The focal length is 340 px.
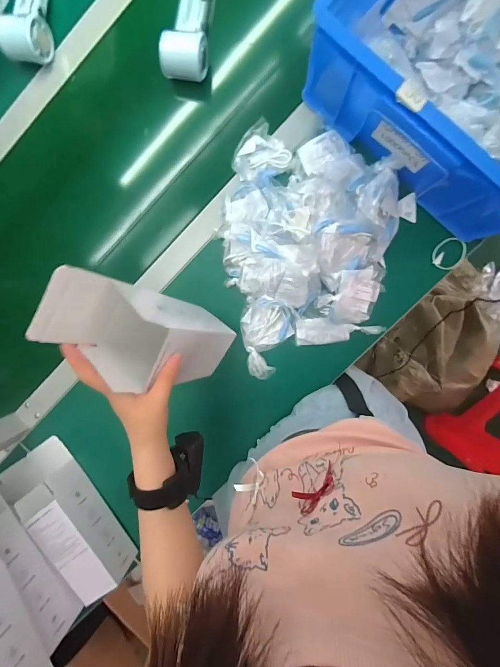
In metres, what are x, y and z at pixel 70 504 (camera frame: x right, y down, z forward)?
(-0.283, 0.269, 0.532)

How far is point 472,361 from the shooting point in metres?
1.171

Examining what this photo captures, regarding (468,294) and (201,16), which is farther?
(468,294)

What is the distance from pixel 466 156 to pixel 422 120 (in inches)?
2.35

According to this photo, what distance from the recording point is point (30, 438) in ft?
1.885

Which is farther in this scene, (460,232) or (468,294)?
(468,294)

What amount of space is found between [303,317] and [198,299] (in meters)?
0.170

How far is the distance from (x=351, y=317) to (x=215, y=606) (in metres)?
0.416

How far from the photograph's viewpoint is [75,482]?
560 millimetres

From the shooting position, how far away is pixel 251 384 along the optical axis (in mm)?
554

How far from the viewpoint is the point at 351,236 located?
476 mm

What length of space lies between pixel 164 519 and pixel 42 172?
0.623 m

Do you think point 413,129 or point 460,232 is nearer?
point 413,129

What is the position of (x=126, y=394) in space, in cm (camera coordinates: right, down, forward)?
(-11.9, 5.9, 32.5)

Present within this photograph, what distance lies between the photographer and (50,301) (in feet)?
0.873

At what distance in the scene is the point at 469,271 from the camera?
3.830 ft

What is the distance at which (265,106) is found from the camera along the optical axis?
86.1cm

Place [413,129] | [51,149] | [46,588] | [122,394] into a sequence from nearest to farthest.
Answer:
[122,394] < [413,129] < [46,588] < [51,149]

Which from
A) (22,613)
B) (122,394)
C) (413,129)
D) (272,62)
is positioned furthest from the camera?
(272,62)

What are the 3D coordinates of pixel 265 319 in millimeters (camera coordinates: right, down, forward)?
(24, -23, 538)

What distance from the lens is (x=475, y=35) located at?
1.455 feet

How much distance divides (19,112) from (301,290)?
54.9 centimetres

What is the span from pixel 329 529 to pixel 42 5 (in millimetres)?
774
